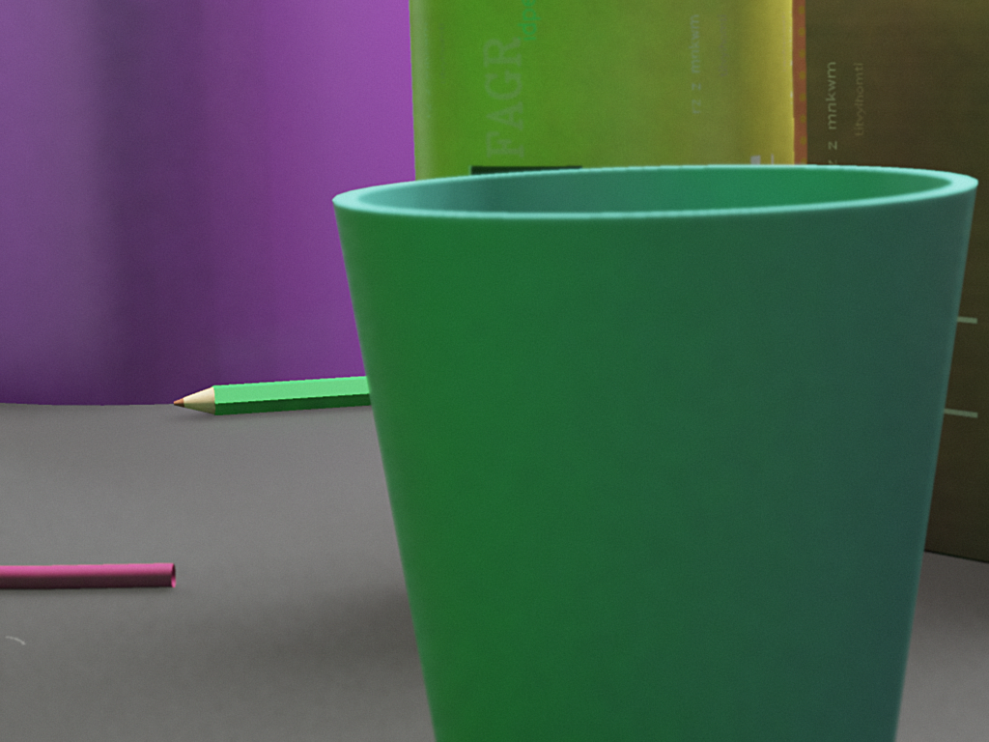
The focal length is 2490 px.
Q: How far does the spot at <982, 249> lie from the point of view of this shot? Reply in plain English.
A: 18.4 inches, roughly.
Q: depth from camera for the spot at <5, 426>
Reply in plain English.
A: Maybe 26.6 inches.
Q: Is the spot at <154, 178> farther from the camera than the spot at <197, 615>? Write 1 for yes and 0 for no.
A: 1
